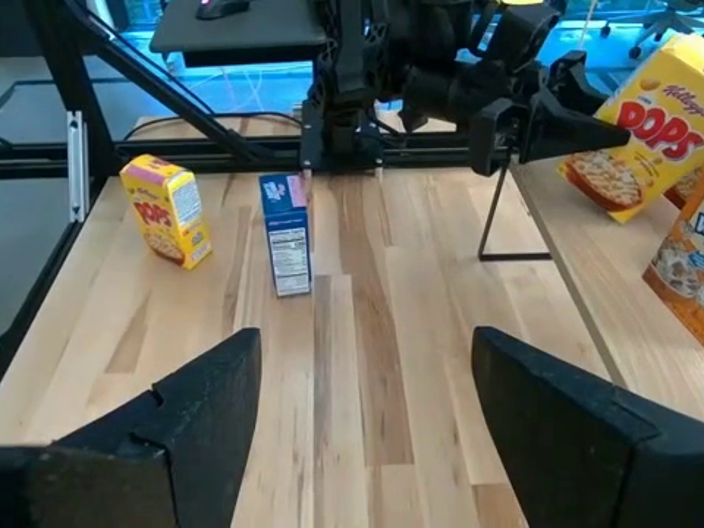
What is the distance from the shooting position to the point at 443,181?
71.8 centimetres

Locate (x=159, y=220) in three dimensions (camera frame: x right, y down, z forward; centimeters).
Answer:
(-22.2, -5.0, 53.6)

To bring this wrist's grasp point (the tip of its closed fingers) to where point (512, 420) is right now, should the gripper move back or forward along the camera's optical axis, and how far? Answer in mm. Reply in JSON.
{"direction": "back", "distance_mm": 20}

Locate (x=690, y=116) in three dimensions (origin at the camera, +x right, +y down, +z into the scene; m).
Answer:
(0.235, -0.103, 0.343)

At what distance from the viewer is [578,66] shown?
1.421ft

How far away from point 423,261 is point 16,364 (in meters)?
0.46

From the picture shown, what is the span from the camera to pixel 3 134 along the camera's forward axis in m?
2.40

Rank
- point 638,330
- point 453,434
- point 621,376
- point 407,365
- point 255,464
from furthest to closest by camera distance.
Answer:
1. point 407,365
2. point 453,434
3. point 255,464
4. point 638,330
5. point 621,376

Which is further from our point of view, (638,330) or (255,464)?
(255,464)

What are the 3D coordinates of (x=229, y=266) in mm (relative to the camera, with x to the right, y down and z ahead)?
(-152, 3, 580)

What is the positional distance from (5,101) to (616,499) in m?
3.46

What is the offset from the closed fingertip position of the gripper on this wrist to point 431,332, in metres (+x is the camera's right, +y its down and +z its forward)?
(0.080, 0.055, 0.407)

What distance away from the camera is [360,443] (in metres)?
0.43

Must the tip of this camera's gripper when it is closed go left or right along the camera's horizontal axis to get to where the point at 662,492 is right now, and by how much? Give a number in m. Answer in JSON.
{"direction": "right", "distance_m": 0.031}

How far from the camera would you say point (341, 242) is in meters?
0.61

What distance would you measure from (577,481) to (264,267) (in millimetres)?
531

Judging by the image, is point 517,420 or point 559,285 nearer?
point 517,420

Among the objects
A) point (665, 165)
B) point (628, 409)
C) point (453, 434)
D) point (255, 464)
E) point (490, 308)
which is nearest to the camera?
point (628, 409)

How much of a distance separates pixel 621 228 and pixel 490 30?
0.21 m

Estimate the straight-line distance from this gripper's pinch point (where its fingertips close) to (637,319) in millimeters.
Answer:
307

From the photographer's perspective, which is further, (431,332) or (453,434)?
(431,332)

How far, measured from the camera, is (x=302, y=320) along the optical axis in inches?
20.60

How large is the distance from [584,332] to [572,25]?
3443mm

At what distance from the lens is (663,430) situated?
2.48 inches

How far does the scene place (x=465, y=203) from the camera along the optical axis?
68.1 centimetres

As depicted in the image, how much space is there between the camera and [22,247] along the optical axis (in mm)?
1759

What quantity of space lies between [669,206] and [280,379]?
39.4 cm
